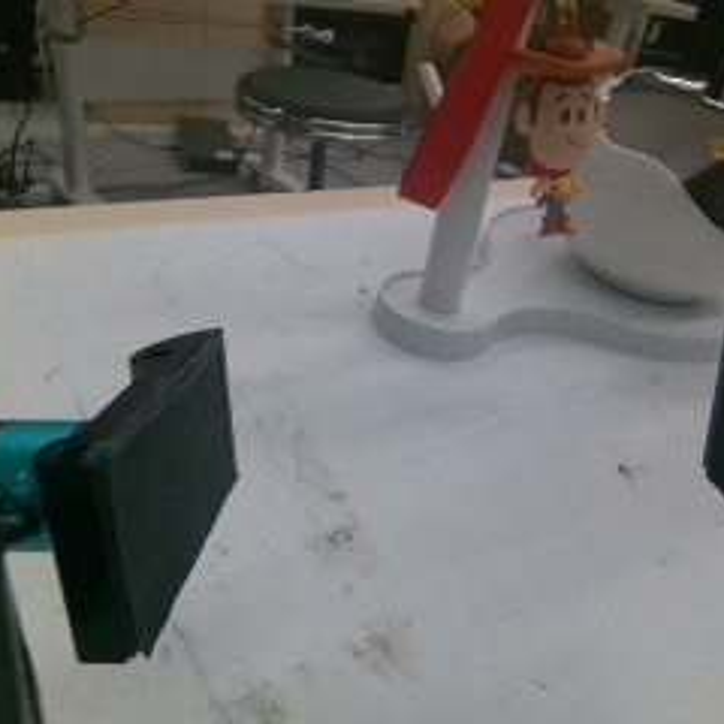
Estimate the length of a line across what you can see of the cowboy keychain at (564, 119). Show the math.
True size ≈ 3.2 cm
Edge pixels: (518, 106), (599, 130)
Apparent size = sqrt((599 - 518)^2 + (130 - 106)^2) = 84 px
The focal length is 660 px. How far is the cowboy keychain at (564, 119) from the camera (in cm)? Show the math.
Distance = focal length * true size / apparent size = 660 * 3.2 / 84 = 25.1 cm
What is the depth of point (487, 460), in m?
0.25
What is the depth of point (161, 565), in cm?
8.0
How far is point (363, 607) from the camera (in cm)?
18.6
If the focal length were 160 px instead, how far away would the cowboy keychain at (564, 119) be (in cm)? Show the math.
Distance = focal length * true size / apparent size = 160 * 3.2 / 84 = 6.1 cm
